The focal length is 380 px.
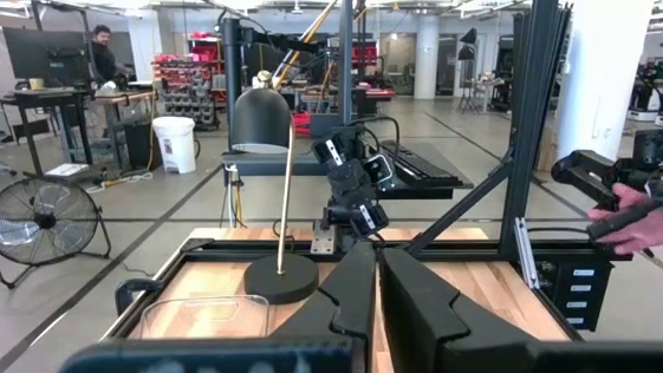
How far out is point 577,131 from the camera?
281.9 centimetres

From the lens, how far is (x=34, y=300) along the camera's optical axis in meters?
2.094

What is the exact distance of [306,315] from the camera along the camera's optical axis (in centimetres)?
6.5

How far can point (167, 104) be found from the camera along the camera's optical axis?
4599 millimetres

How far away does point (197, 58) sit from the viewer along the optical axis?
4.528 meters

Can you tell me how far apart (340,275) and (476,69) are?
487.8 centimetres

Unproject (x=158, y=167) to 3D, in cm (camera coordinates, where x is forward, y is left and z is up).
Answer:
(418.0, 185.1, 20.7)

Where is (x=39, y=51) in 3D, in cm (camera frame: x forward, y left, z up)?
(346.8, 257.3, 119.3)

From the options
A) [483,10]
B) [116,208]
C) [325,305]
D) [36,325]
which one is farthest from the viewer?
[483,10]

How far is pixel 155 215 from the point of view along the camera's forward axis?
3069 mm

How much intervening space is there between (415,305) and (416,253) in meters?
0.775

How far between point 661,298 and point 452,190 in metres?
1.739

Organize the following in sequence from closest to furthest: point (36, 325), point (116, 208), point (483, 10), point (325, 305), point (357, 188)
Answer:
point (325, 305)
point (357, 188)
point (36, 325)
point (116, 208)
point (483, 10)

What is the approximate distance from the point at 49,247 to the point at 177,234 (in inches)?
30.18

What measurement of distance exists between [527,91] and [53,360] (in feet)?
6.831

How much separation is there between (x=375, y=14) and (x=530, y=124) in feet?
13.936

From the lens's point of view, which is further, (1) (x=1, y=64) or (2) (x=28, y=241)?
(1) (x=1, y=64)

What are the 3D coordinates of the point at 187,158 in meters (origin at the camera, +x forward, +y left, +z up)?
(3.995, 1.479, 0.283)

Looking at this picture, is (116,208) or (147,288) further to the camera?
(116,208)

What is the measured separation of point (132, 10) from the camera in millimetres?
4446

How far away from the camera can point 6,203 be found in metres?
2.059

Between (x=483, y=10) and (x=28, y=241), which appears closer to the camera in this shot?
(x=28, y=241)

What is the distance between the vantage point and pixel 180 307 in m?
0.691
